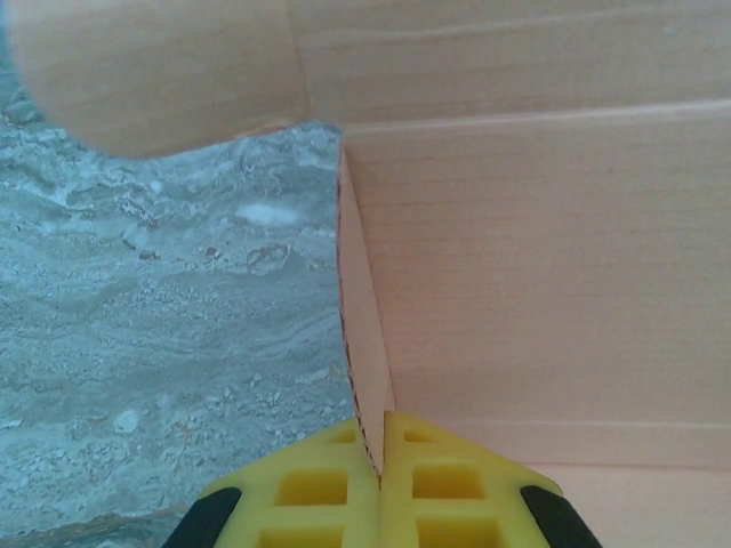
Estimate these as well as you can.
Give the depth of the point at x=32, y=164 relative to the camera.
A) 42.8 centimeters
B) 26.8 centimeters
B

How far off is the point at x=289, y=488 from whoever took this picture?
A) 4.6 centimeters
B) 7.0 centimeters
B

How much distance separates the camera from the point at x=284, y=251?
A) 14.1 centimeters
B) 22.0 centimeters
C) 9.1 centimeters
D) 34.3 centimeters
B

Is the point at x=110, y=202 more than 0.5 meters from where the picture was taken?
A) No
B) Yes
A

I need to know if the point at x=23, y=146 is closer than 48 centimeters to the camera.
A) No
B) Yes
B

